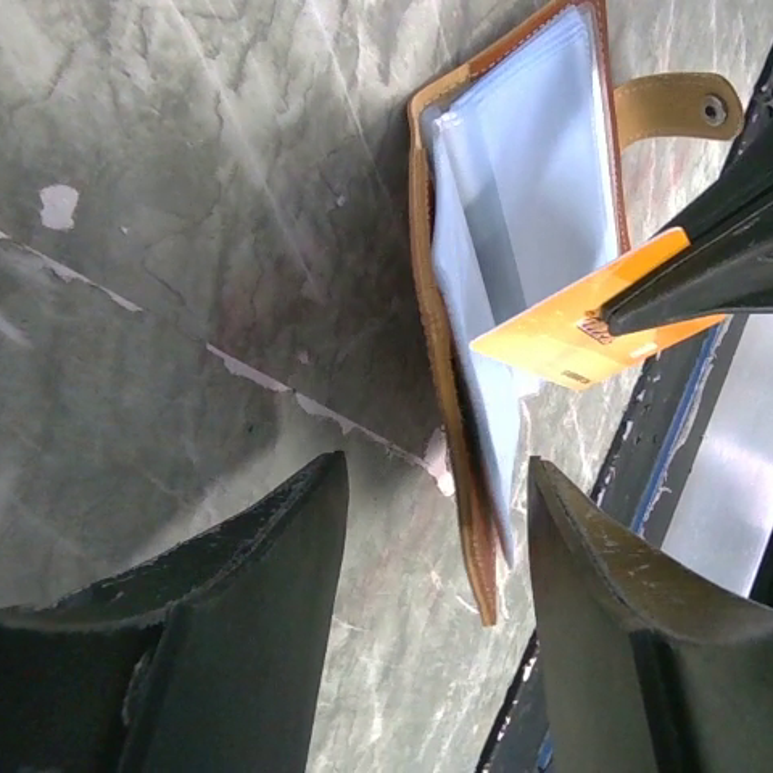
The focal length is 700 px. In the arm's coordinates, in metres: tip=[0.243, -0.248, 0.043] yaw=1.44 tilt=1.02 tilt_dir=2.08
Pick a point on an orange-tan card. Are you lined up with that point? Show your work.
Orange-tan card: pixel (554, 342)
Spot straight below the gripper: (322, 429)
Error right in the picture ~ 0.048 m
Error up in the picture ~ 0.018 m
Picture right, in the arm's axes = (cos(yaw), sin(yaw)) = (cos(1.44), sin(1.44)) = (0.130, 0.991)
Picture up, in the arm's axes = (-sin(yaw), cos(yaw)) = (-0.991, 0.130)
Move = error right * picture right + error up * picture up = 0.048 * (0.130, 0.991) + 0.018 * (-0.991, 0.130) = (-0.012, 0.050) m
Goal = tip + move = (0.243, -0.248) + (-0.012, 0.050) = (0.231, -0.198) m
Distance to move = sqrt((-0.012)**2 + 0.050**2) = 0.051 m
Lined up (within 0.02 m)? 0.051 >= 0.02, so no
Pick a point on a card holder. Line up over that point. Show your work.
Card holder: pixel (525, 124)
Spot straight below the gripper: (322, 429)
Error right in the picture ~ 0.065 m
Error up in the picture ~ 0.071 m
Picture right, in the arm's axes = (cos(yaw), sin(yaw)) = (cos(1.44), sin(1.44)) = (0.130, 0.991)
Picture up, in the arm's axes = (-sin(yaw), cos(yaw)) = (-0.991, 0.130)
Move = error right * picture right + error up * picture up = 0.065 * (0.130, 0.991) + 0.071 * (-0.991, 0.130) = (-0.062, 0.074) m
Goal = tip + move = (0.243, -0.248) + (-0.062, 0.074) = (0.181, -0.174) m
Distance to move = sqrt((-0.062)**2 + 0.074**2) = 0.097 m
Lined up before the move (within 0.02 m)? 0.097 >= 0.02, so no
